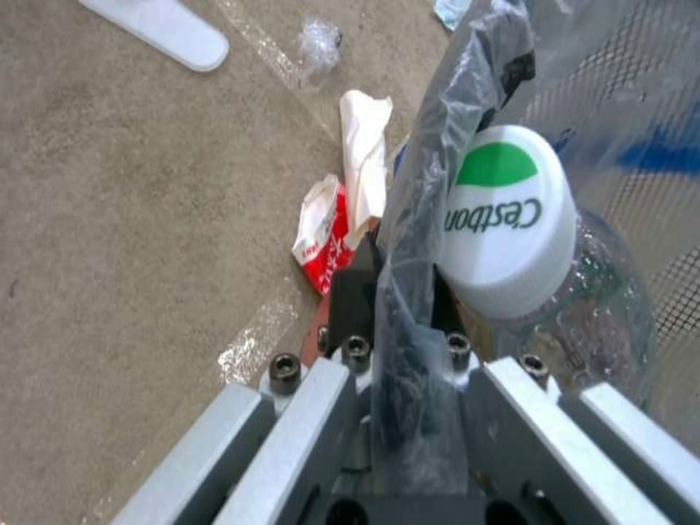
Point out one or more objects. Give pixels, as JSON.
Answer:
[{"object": "white cap", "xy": [510, 219]}]

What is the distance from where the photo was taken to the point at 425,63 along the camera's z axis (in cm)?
77.5

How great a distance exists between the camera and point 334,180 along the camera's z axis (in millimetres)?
489

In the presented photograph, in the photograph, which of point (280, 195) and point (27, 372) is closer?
point (27, 372)

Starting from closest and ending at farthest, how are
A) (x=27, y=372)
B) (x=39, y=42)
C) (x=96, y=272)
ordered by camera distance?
(x=27, y=372)
(x=96, y=272)
(x=39, y=42)

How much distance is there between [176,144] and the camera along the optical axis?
1.630 ft

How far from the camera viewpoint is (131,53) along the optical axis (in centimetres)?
52.3

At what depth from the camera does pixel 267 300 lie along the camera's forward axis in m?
0.463

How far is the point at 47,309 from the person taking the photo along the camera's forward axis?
374 mm

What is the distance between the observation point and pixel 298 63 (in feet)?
2.074

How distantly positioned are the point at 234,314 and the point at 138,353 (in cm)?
10.7

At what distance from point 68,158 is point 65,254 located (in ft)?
0.334

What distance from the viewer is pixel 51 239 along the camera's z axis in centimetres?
39.9

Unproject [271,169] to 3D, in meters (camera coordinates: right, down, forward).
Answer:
(-0.118, -0.105, 0.538)

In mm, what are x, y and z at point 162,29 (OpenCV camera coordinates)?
(-293, -274, 552)

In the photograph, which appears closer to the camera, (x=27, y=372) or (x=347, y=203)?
(x=27, y=372)

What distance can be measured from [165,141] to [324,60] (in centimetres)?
27.1

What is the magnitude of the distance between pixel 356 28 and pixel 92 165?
20.57 inches
